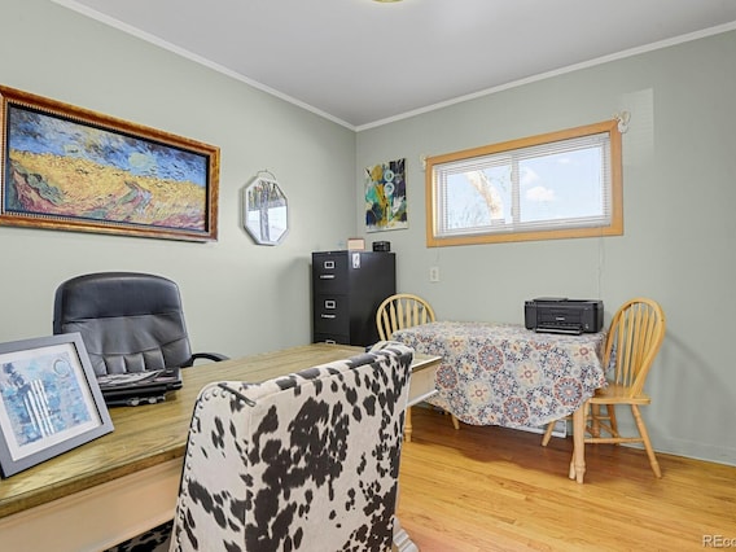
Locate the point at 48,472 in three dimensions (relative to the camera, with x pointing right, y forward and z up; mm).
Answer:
(-541, 712, -333)

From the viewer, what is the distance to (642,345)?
2.40 meters

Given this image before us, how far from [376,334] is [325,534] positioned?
107 inches

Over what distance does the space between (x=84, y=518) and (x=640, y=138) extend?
3.18 m

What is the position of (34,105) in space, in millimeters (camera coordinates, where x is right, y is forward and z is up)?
(-1553, 1955, 793)

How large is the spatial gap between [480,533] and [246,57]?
9.71 feet

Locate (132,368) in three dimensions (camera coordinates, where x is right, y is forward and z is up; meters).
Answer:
(-0.96, 1.70, -0.38)

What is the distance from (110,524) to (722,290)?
3000 mm

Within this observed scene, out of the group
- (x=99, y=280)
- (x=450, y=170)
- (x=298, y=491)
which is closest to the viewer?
(x=298, y=491)

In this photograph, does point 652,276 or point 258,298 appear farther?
point 258,298

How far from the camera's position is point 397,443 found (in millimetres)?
934

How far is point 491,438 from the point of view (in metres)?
2.80

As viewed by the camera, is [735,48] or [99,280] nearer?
[99,280]

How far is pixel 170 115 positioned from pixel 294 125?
1.05 metres

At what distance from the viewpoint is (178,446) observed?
84 centimetres

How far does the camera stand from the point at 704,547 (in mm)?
1634

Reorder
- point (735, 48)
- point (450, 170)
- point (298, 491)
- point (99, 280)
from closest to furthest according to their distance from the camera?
point (298, 491) → point (99, 280) → point (735, 48) → point (450, 170)

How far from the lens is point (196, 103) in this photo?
2.68 m

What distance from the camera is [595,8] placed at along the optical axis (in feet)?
7.23

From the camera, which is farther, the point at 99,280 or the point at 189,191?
the point at 189,191

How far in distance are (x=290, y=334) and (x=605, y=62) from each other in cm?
290

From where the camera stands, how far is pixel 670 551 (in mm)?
1614

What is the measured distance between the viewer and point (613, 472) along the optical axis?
7.47 ft
